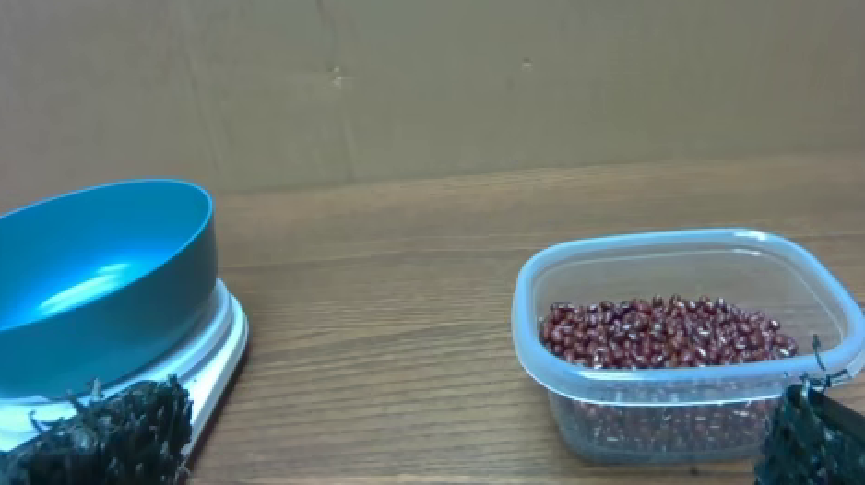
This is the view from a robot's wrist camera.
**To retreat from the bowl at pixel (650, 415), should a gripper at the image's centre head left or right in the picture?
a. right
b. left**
b. left

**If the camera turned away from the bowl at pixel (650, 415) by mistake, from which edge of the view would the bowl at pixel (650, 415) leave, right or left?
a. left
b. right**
b. right

